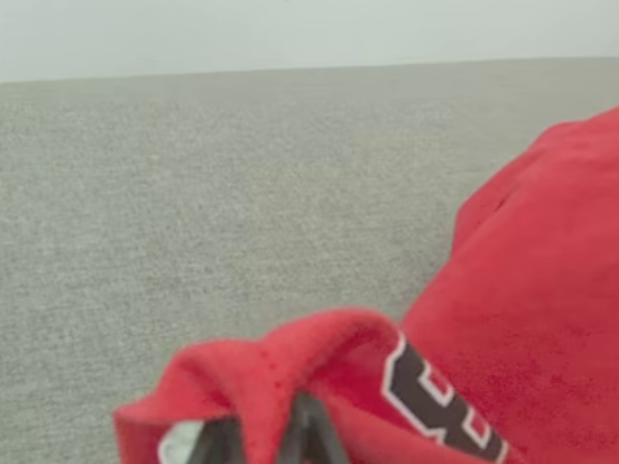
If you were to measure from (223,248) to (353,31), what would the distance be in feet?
1.40

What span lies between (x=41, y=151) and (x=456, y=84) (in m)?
0.23

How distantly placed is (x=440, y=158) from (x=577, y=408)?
18.7 cm

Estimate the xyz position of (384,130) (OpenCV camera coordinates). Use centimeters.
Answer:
(3.3, -4.4, 36.1)

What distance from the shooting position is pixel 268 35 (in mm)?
620

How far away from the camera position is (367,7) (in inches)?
25.16

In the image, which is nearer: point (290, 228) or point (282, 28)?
point (290, 228)

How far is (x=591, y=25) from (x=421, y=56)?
16.5cm

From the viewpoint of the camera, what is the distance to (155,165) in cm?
30.6

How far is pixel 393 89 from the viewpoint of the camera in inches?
16.51

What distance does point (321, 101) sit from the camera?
0.39m

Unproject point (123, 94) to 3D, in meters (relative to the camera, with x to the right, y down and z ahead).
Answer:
(-0.091, -0.066, 0.384)

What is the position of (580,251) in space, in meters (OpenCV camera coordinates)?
(0.061, 0.005, 0.176)

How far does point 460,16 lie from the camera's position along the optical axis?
67.4 cm

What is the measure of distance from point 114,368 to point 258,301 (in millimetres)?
52

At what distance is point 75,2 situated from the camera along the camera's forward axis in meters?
0.56

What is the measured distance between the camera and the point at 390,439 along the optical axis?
0.350 feet

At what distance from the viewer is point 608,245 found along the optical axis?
6.98 inches
